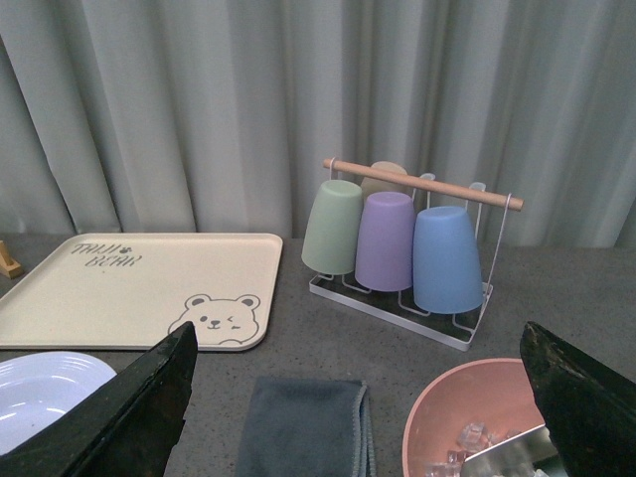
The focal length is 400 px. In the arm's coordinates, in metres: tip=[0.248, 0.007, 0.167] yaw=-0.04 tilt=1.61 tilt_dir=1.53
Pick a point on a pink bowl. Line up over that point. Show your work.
Pink bowl: pixel (467, 402)
Going straight down, the gripper lands: below the picture
Offset right in the picture ≈ 0.114 m
Offset up in the picture ≈ 0.158 m
Picture right, in the arm's axes = (cos(yaw), sin(yaw)) = (cos(-0.04), sin(-0.04)) = (0.999, -0.040)
Picture up, in the arm's axes = (-sin(yaw), cos(yaw)) = (0.040, 0.999)
Move = offset right × picture right + offset up × picture up = 0.114 × (0.999, -0.040) + 0.158 × (0.040, 0.999) = (0.120, 0.153) m
Goal = tip + move = (0.248, 0.007) + (0.120, 0.153) = (0.368, 0.160) m
Length of the move = √(0.120² + 0.153²) = 0.194 m
Already lined up (within 0.02 m)? 0.194 ≥ 0.02, so no
